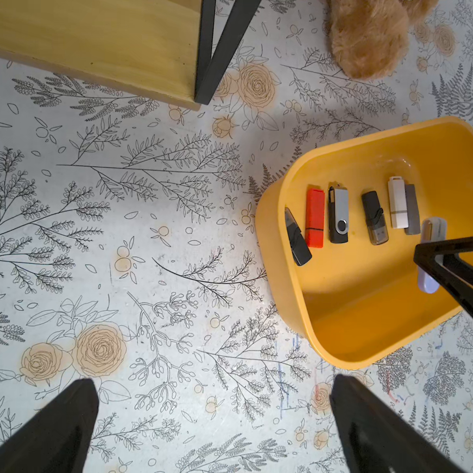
How far should I advance the hand so its fingertips are level with the whitish usb flash drive at (434, 229)? Measure in cm.
Answer: 14.6
How far away along the pointing direction is the yellow-orange storage box at (359, 360) from the gripper fingertips? Measure in cm.
Answer: 8.3
How far should you strafe to line up with the whitish usb flash drive at (434, 229)? Measure in cm.
Answer: right by 19.5
What lateral offset do the fingertips have to make up to be aligned with the yellow-orange storage box at (359, 360)? Measure in cm.
Answer: right by 11.8
